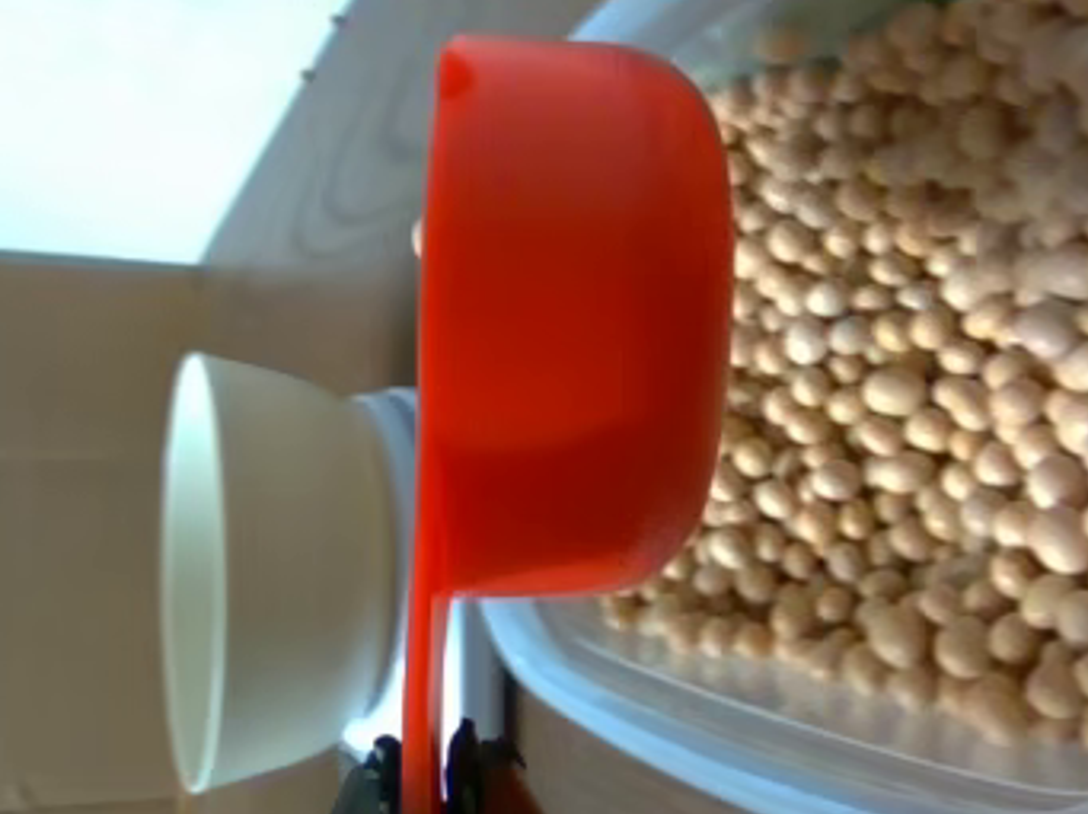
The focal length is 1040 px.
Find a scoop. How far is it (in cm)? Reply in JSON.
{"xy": [582, 199], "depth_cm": 9.2}
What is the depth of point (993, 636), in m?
0.122
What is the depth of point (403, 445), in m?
0.378
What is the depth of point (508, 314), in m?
0.091
